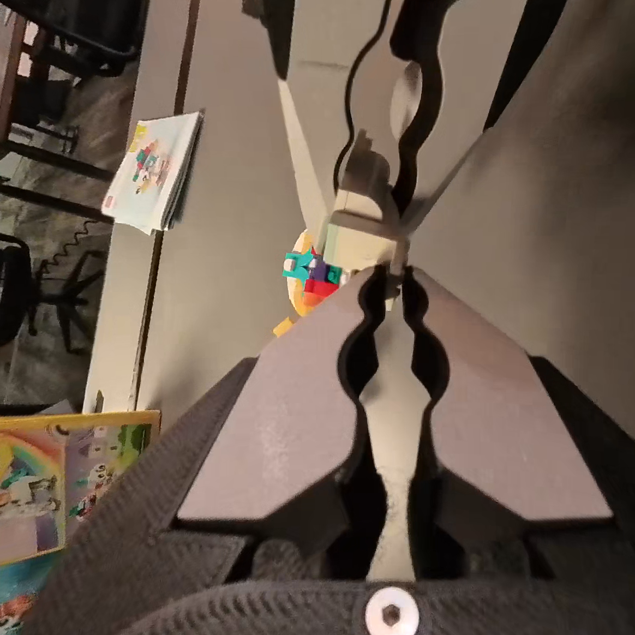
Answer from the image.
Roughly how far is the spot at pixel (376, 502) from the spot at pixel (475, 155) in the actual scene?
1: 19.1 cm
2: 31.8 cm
1

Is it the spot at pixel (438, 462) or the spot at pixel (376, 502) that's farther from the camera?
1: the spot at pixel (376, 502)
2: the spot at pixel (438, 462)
1

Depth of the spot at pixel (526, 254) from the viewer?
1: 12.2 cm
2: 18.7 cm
2

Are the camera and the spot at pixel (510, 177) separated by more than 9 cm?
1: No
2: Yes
2

